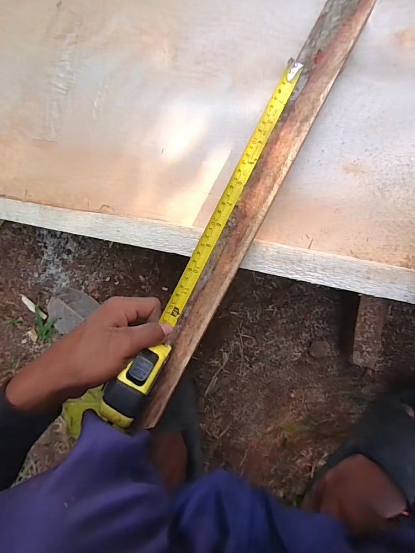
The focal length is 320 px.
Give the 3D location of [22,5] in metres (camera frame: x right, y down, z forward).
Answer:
(-0.298, -0.438, 0.478)

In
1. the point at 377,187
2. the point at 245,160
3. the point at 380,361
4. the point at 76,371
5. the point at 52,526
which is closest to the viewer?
the point at 52,526

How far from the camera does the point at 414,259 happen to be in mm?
431

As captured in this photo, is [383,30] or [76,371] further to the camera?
[383,30]

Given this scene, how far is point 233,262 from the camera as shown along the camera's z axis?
1.247 feet

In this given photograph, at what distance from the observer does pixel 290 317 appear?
530 millimetres

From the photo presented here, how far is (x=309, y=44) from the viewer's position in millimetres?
381

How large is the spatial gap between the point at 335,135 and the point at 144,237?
29.4 cm

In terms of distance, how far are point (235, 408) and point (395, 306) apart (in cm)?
30.1

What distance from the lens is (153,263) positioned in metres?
0.529

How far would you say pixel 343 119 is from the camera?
422mm

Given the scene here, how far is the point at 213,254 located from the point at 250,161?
11.3cm

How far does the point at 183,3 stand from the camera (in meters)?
0.436

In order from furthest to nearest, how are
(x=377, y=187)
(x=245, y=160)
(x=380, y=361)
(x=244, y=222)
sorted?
(x=380, y=361) > (x=377, y=187) > (x=244, y=222) > (x=245, y=160)

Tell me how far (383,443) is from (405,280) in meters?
0.271

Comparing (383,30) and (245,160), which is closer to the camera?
(245,160)

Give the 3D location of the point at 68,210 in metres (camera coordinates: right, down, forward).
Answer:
(-0.200, -0.095, 0.454)

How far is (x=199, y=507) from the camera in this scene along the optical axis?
1.076 feet

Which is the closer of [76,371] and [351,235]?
[76,371]

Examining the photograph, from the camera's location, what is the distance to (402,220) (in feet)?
1.400

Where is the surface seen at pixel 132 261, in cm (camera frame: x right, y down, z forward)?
(-12.4, -2.7, 53.6)

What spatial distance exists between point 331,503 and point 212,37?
666mm

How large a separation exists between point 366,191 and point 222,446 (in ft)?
1.482
